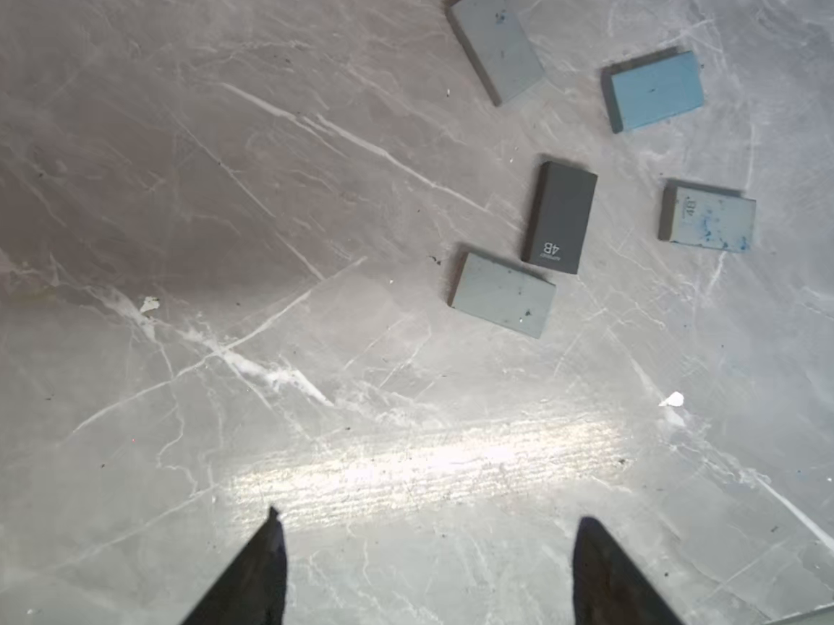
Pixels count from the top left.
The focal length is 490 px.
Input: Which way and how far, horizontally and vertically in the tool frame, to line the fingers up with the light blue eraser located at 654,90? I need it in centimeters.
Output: Right 10 cm and up 6 cm
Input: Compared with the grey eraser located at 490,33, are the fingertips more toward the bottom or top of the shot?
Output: Bottom
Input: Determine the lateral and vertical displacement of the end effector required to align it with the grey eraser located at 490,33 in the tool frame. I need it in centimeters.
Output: Right 2 cm and up 8 cm
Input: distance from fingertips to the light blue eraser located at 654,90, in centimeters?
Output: 21 cm
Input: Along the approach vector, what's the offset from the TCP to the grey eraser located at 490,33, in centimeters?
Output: 17 cm
